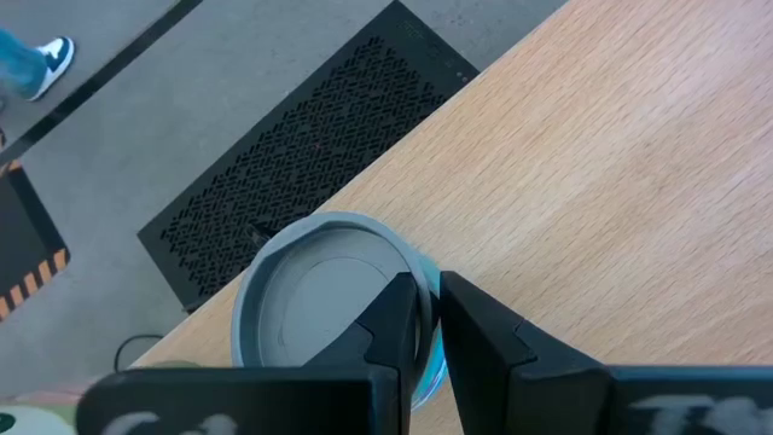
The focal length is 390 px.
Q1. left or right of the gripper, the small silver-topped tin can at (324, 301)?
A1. left

